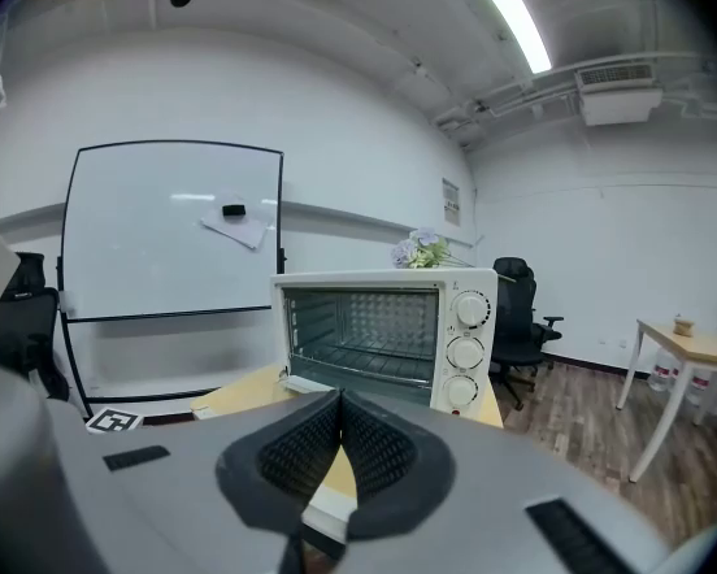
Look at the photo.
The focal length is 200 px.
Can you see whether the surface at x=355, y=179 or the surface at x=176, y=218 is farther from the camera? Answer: The surface at x=355, y=179 is further.
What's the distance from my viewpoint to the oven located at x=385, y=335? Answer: About 0.558m from the camera.
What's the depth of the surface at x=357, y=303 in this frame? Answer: 0.593m, roughly.
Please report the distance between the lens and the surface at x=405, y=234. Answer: About 1.960m from the camera.
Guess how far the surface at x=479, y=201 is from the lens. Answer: 2.559m or so.
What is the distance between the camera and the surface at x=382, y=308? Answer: 0.561m or so.
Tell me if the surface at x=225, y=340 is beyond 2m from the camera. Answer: no
